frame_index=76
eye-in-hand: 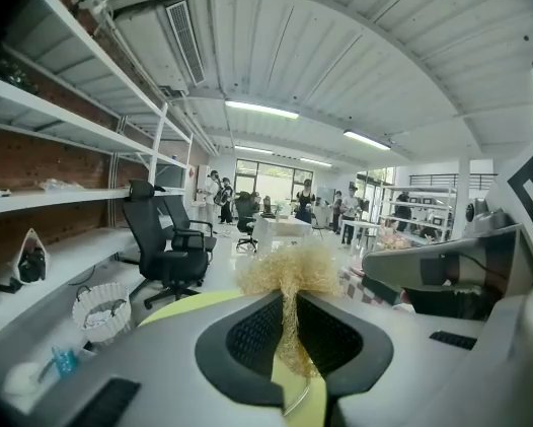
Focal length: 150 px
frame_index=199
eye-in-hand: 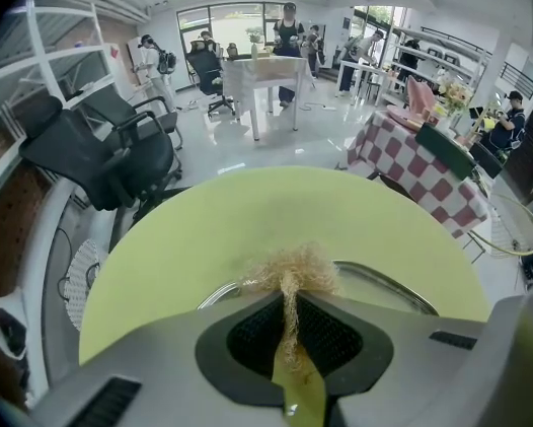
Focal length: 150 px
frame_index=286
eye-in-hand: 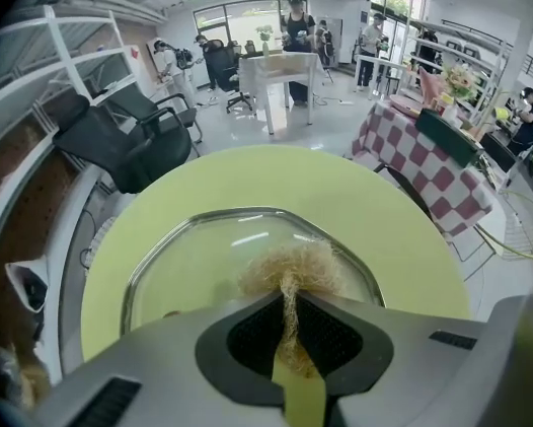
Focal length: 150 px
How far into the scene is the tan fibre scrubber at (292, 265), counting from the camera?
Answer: ~0.11 m
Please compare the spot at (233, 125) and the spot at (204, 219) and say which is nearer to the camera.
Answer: the spot at (204, 219)
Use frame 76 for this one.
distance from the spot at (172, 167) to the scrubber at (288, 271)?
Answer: ~2.98 m
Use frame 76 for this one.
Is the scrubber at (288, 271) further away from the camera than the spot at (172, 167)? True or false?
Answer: false
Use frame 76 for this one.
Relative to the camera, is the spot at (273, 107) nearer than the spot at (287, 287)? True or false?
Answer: false
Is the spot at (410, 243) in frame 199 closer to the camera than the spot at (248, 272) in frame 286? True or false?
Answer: false
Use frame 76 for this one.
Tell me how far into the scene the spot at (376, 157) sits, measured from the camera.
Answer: ~4.09 m
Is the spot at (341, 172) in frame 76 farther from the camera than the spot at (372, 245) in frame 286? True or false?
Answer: true
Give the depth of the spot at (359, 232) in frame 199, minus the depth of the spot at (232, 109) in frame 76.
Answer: -2.92 m
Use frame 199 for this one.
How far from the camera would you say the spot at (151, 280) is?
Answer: ~0.15 m
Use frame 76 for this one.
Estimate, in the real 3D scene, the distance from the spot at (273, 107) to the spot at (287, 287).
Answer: ~2.77 m
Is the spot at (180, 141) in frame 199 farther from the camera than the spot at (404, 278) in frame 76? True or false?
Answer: true
